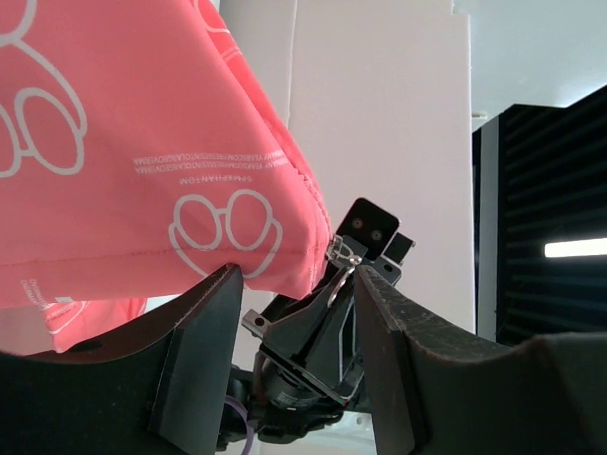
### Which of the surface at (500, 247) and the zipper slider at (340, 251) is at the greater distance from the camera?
the surface at (500, 247)

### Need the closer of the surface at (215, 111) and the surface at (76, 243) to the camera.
the surface at (215, 111)

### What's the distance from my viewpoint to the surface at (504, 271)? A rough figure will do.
approx. 341 cm

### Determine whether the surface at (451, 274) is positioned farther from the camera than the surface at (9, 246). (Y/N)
Y

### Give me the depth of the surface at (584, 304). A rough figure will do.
approx. 252 cm

